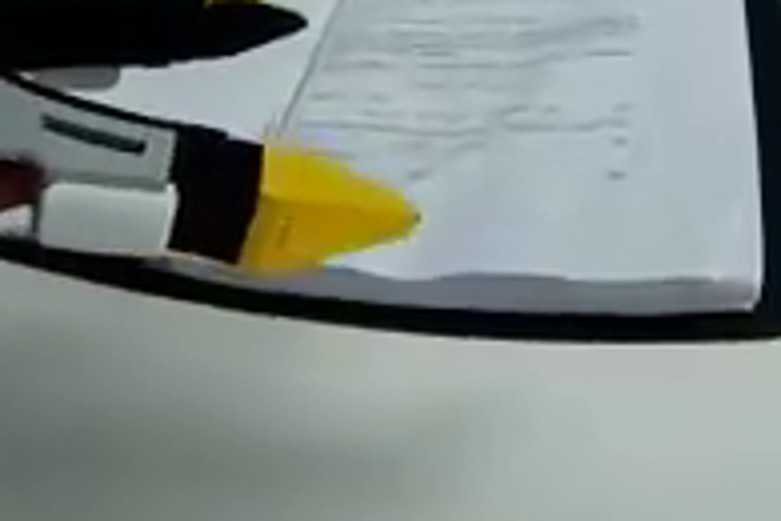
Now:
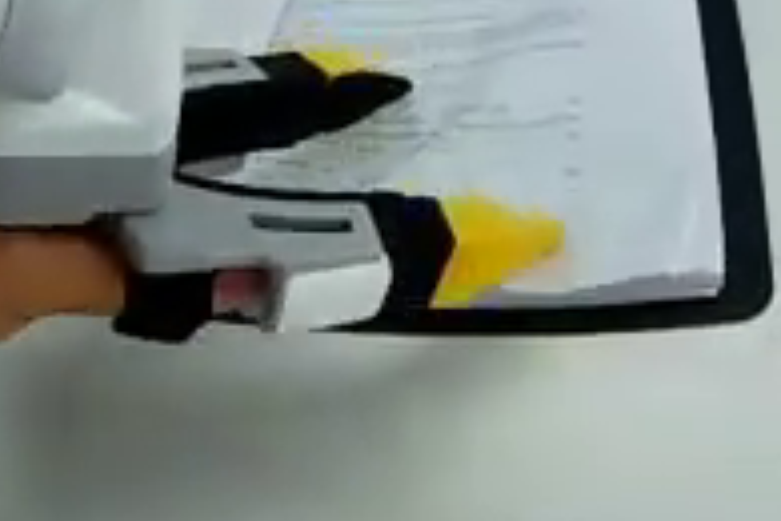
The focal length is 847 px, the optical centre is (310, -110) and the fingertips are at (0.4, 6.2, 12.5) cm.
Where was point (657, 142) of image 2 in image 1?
[700, 150]
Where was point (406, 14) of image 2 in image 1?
[458, 14]
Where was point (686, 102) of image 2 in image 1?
[731, 113]
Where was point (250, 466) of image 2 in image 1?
[263, 458]
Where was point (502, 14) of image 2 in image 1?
[553, 18]
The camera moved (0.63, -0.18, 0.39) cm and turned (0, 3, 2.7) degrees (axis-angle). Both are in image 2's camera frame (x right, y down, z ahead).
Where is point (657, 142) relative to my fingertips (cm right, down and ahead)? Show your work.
In image 1: (700, 150)
Lens distortion: too large to triangulate
Depth ≈ 25.2 cm
Right of the camera ≈ 11.3 cm
Down from the camera ≈ 8.3 cm
From the fingertips = (right, down, depth) - fingertips = (11.3, 8.3, 25.2) - (0.4, 6.2, 12.5) = (10.9, 2.1, 12.7) cm
Between the fingers? no
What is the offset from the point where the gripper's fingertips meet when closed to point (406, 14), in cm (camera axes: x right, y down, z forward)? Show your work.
In image 1: (458, 14)
Lens distortion: too large to triangulate
Depth ≈ 35.8 cm
Right of the camera = (x - centre x) × depth / focal length = (406 - 310) × 35.8 / 847 = 4.1 cm
Down from the camera = (y - centre y) × depth / focal length = (14 - (-110)) × 35.8 / 847 = 5.2 cm
From the fingertips = (right, down, depth) - fingertips = (4.1, 5.2, 35.8) - (0.4, 6.2, 12.5) = (3.7, -1.0, 23.3) cm
Between the fingers? no
